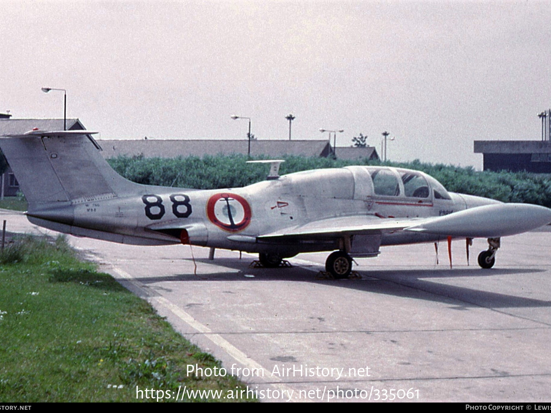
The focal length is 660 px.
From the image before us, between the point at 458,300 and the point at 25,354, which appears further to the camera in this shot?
the point at 458,300

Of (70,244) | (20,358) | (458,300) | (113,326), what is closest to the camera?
(20,358)

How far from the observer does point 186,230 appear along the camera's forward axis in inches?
565

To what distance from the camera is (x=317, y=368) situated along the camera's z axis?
7069 mm

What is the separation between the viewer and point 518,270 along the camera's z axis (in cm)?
1735

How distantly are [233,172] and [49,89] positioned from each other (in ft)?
67.1

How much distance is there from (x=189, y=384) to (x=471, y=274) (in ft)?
38.3

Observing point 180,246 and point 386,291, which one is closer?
point 386,291

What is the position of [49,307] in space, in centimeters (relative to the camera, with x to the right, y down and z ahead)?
(-320, 144, 938)

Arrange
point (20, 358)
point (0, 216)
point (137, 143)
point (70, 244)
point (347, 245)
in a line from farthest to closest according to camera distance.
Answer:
point (137, 143) → point (0, 216) → point (70, 244) → point (347, 245) → point (20, 358)

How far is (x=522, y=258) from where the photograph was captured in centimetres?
2035

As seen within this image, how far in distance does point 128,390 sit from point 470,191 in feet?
150

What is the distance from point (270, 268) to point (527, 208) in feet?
22.3

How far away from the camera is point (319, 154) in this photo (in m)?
70.0

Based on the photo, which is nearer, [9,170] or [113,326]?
[113,326]

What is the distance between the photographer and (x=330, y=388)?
20.7 ft

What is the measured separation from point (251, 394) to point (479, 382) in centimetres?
232

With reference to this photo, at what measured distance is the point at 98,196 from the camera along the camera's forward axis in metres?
13.8

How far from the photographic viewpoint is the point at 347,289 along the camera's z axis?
13.4 m

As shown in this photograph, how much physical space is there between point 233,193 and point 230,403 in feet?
32.4

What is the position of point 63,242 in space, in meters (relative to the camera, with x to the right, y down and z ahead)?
(-6.22, 1.05, 19.38)

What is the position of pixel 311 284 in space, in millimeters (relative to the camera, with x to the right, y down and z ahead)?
(771, 1657, 13950)

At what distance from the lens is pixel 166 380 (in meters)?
6.18
